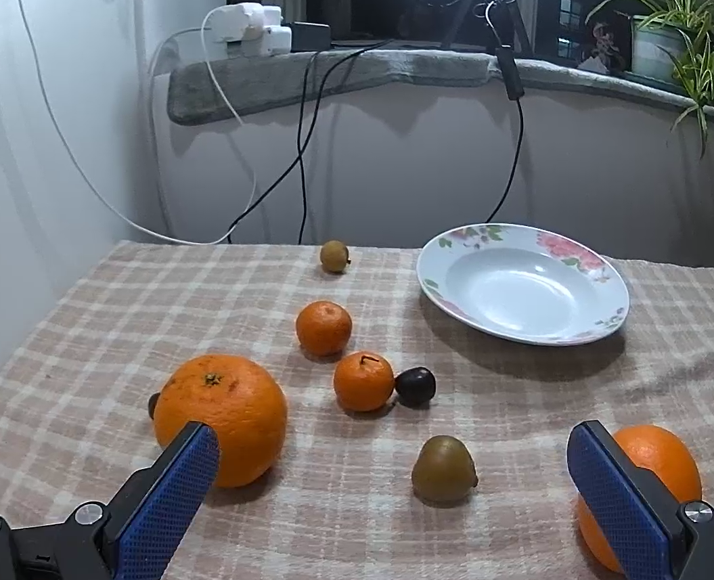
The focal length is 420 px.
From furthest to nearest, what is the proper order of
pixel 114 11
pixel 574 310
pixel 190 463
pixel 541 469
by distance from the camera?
pixel 114 11, pixel 574 310, pixel 541 469, pixel 190 463

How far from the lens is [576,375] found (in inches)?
10.45

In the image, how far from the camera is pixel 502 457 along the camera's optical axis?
216mm

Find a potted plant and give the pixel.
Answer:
(682,30)

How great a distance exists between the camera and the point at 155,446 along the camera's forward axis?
226mm

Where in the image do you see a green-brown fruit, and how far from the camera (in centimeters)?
(444, 470), 18.6 centimeters

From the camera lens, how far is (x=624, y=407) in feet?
0.762

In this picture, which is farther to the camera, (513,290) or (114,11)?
(114,11)

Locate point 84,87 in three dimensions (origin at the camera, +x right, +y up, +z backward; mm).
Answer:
(-325, 237, -371)

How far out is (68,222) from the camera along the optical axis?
385 mm

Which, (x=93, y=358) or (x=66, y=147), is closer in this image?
(x=93, y=358)

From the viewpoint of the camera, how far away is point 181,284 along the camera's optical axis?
0.382 m

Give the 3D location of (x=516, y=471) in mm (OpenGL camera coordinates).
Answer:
(88, -102, -206)

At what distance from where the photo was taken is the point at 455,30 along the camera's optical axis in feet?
1.643

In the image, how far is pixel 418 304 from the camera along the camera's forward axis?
0.344 metres

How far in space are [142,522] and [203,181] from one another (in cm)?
57.1

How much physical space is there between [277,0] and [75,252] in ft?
3.252

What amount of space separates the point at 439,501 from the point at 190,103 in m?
0.538

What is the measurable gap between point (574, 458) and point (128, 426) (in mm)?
261
